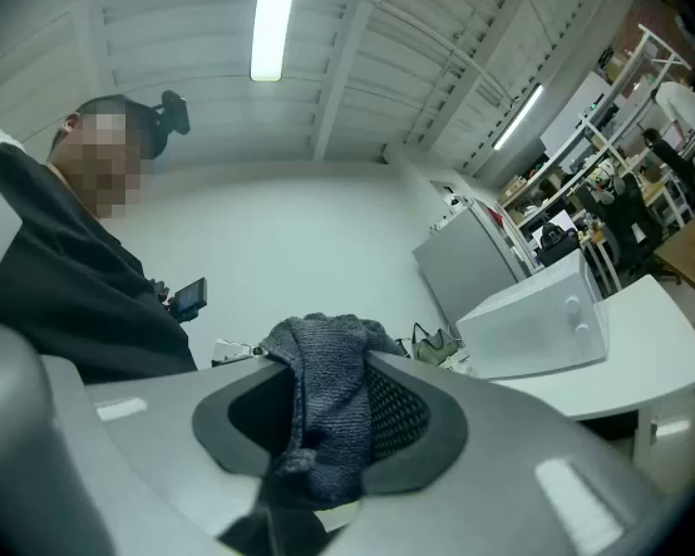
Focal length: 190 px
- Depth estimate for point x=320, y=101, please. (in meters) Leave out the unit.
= 1.164
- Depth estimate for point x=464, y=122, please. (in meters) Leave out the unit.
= 1.847
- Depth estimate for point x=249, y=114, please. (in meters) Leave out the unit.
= 1.060
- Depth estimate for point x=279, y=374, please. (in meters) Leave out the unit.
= 0.084
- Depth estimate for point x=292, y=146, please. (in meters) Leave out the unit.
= 1.500
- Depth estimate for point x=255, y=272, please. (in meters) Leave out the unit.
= 1.045
